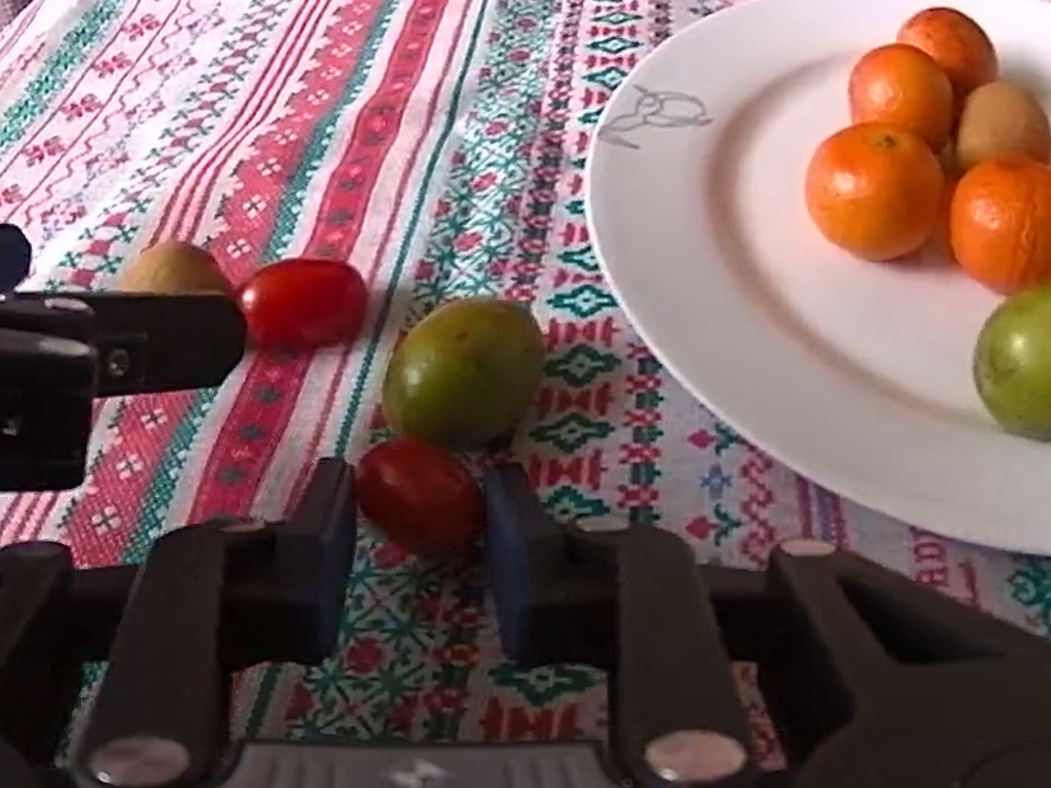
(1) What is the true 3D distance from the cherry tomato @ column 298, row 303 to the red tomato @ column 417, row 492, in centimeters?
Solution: ~8.4 cm
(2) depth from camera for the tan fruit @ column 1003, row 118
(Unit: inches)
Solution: ~7.7 in
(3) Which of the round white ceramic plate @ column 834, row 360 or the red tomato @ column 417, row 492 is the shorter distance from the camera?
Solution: the red tomato
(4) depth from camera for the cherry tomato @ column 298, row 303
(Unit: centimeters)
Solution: ~21.3 cm
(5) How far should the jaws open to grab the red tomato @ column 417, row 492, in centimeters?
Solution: ~2.2 cm
